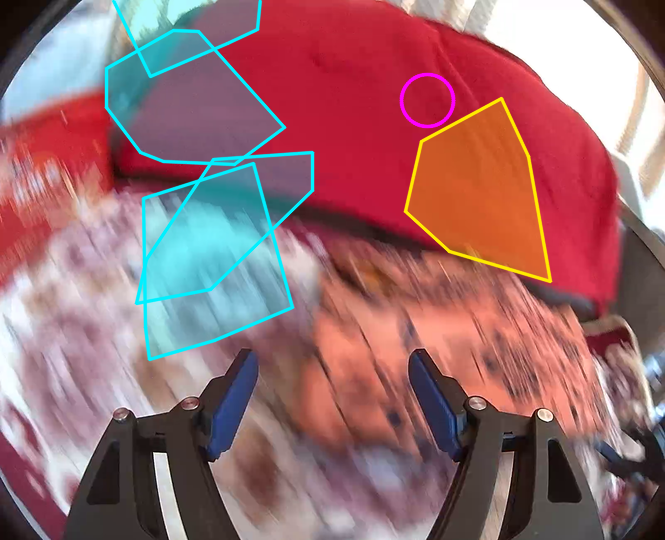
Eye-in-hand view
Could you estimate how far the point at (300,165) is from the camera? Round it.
About 35 centimeters.
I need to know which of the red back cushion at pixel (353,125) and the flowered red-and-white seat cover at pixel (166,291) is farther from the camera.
The red back cushion.
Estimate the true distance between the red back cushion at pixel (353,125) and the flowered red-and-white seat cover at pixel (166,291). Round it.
About 34 centimeters.
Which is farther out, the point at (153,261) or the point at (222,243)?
The point at (222,243).
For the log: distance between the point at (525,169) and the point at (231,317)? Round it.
About 53 centimeters.
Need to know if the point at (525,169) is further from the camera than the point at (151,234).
Yes.
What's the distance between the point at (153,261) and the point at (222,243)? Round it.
About 8 centimeters.
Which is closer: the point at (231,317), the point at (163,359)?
The point at (163,359).
